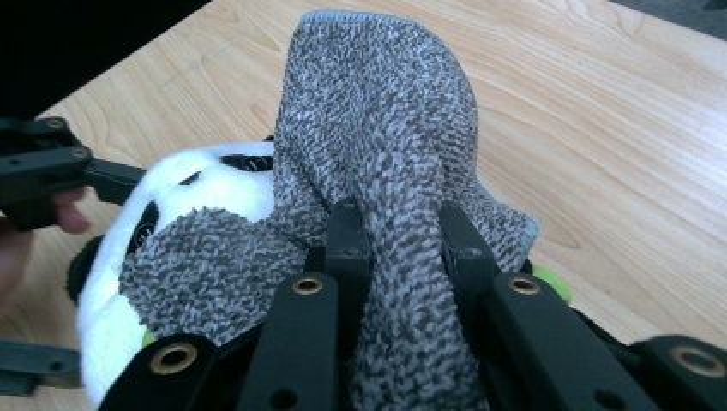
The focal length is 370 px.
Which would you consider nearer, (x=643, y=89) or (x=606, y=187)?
(x=606, y=187)

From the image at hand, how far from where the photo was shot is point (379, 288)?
7.9cm

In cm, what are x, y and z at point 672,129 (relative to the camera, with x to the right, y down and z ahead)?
(18.8, -4.6, 22.4)

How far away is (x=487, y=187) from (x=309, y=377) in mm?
198

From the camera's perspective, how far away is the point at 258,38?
1.107 feet

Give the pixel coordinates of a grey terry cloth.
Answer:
(378, 110)

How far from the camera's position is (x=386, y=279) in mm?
78

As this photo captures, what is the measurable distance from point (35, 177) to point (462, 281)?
215 mm

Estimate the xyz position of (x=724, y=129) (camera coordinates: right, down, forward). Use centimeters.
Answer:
(21.3, -4.5, 21.8)

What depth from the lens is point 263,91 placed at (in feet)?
0.99

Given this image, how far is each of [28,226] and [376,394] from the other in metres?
0.23

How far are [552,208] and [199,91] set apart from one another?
28.6cm

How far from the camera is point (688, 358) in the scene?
0.06m

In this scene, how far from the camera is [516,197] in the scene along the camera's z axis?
22.1 cm

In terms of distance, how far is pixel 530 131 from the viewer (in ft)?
0.79

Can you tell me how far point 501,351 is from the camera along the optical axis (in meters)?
0.07

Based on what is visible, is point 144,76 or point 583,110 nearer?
point 583,110

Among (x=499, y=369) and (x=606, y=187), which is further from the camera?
(x=606, y=187)
